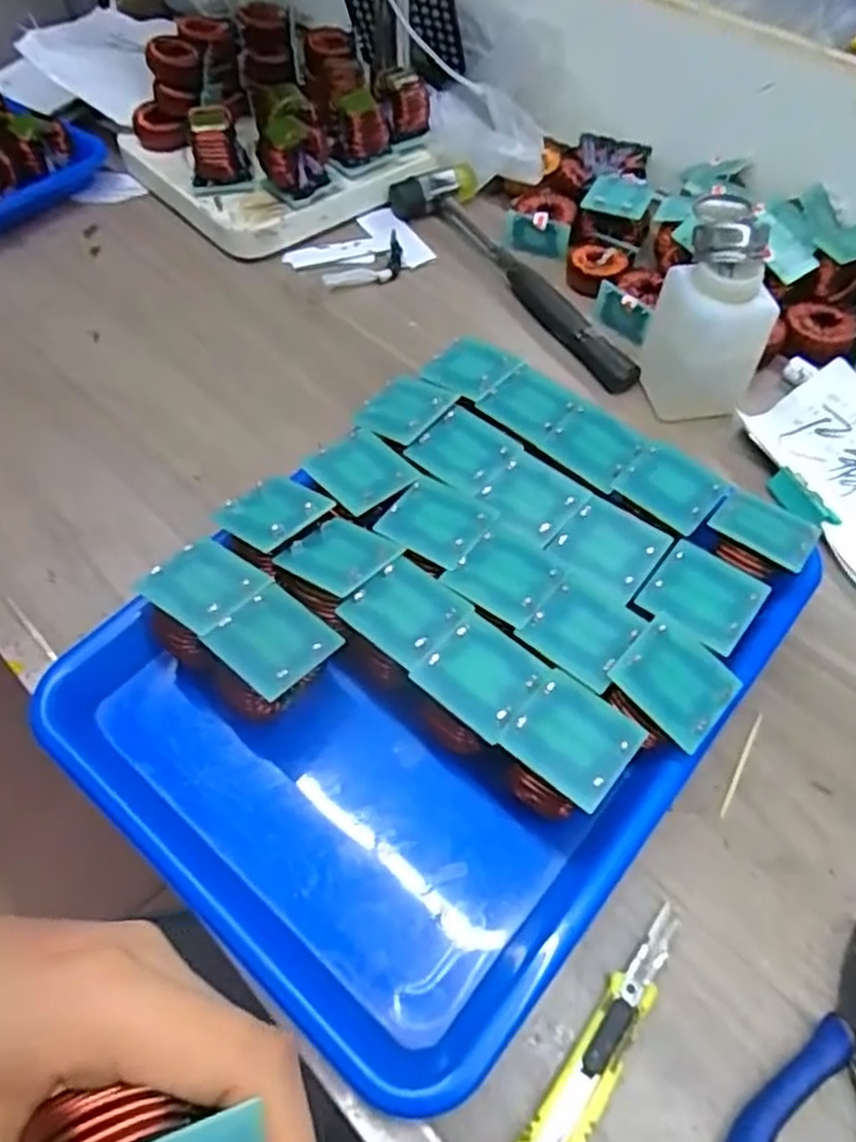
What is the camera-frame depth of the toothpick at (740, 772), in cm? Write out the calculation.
Edge pixels: (760, 712), (720, 819)
True size across the view ≈ 5.3 cm
Size in pixels = √((760 − 720)² + (819 − 712)²) = 114 px
Focal length ≈ 760 px
Distance = focal length × true size ÷ size in pixels = 760 × 5.3 ÷ 114 = 35.3 cm
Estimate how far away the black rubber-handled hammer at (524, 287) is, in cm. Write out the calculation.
Edge pixels: (403, 179), (640, 376)
True size across the view ≈ 22.5 cm
Size in pixels = √((640 − 403)² + (376 − 179)²) = 308 px
Distance = focal length × true size ÷ size in pixels = 760 × 22.5 ÷ 308 = 55.5 cm
